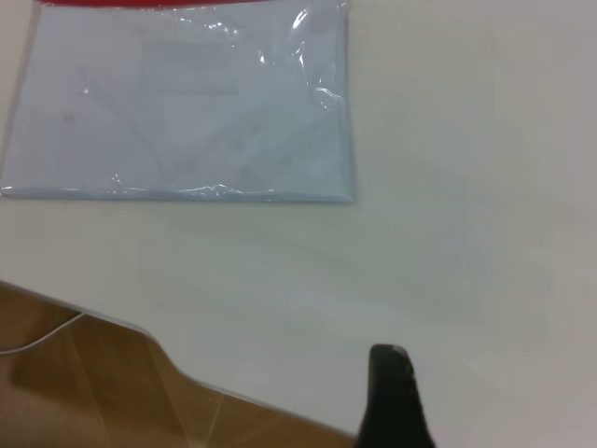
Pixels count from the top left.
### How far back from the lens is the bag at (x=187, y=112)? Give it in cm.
53.0 centimeters

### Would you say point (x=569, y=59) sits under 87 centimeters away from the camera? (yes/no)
Yes

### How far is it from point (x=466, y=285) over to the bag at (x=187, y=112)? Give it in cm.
29.5 centimeters

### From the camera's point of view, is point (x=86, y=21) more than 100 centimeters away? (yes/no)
No

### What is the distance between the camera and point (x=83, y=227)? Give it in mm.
484 millimeters

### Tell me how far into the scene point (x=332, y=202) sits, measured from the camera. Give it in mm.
504 millimeters

